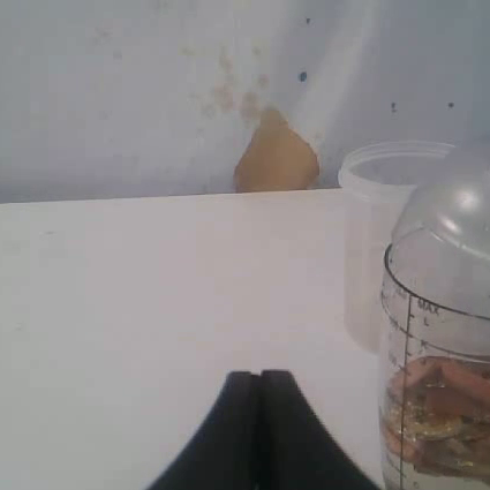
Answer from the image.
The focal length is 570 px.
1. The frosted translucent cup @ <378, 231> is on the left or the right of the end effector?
Right
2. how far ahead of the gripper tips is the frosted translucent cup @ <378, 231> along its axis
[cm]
25.7 cm
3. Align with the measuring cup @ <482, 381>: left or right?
Right
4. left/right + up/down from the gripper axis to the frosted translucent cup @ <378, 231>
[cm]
Right: 8.4 cm, then down: 4.8 cm
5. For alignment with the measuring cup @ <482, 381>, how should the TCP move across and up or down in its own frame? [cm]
Right: 9.6 cm, then down: 6.3 cm
